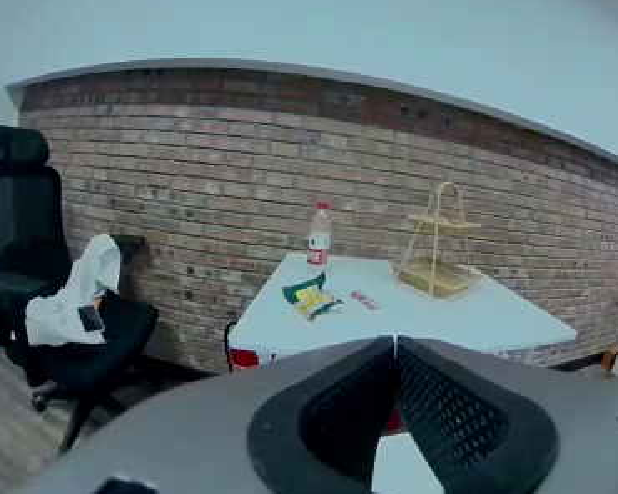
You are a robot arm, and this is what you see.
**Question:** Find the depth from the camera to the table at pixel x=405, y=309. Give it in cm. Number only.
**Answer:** 58.3

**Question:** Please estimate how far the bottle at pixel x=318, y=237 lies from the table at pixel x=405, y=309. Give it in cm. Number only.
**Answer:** 32.7

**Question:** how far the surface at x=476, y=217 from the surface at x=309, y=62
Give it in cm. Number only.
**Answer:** 89.0

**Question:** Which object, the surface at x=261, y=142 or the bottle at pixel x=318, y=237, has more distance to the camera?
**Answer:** surface at x=261, y=142

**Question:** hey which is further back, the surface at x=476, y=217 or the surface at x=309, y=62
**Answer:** surface at x=476, y=217

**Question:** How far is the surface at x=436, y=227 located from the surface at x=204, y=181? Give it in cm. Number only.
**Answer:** 86.3

